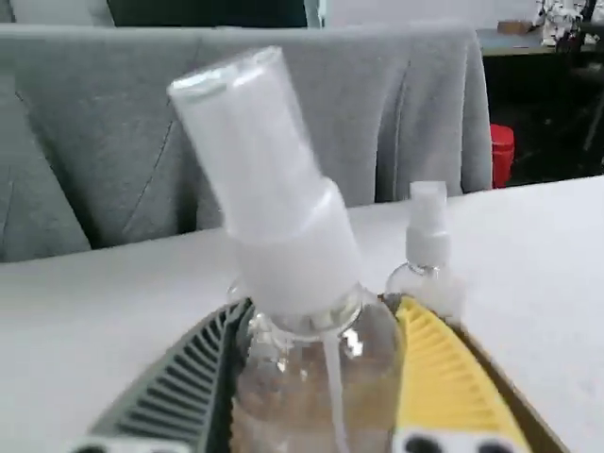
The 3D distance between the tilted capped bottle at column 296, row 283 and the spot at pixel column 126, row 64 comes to 30.9 centimetres.
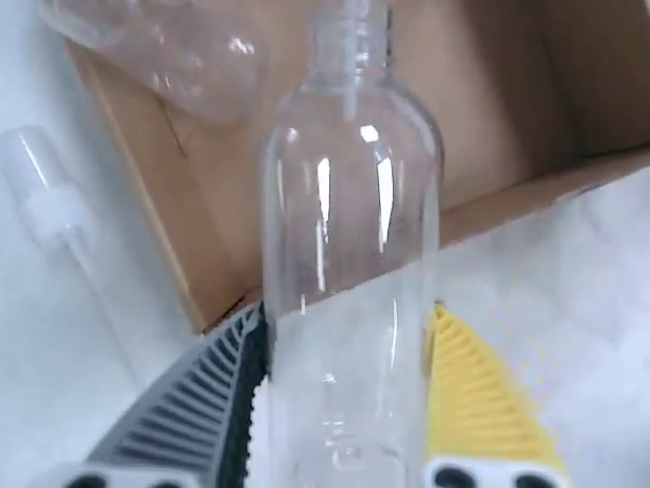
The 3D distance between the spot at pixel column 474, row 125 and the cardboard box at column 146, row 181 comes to 11.4 centimetres.
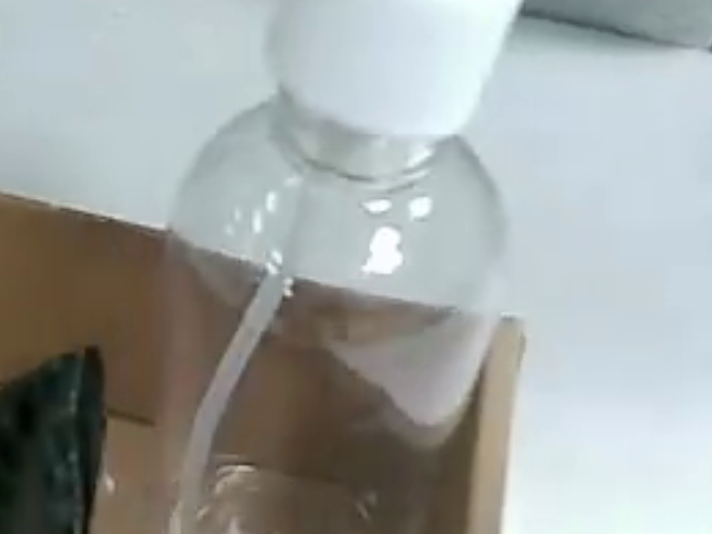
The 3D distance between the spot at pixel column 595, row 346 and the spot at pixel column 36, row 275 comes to 12.1 centimetres.
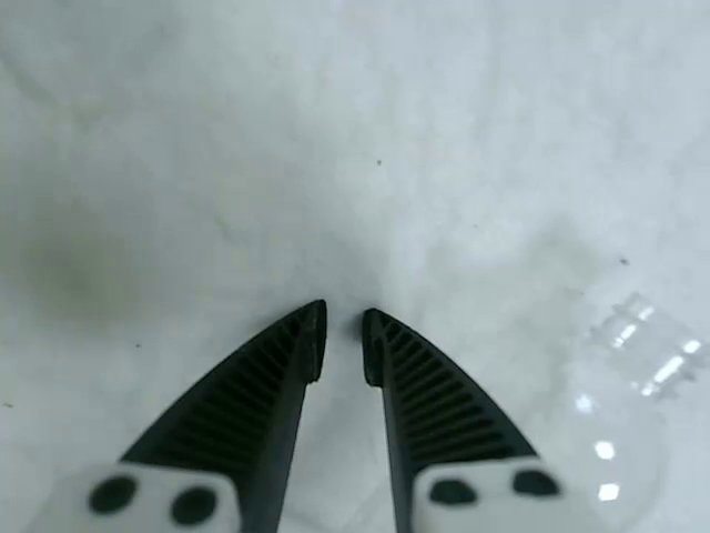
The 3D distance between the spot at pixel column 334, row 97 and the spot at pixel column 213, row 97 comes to 2.7 centimetres.
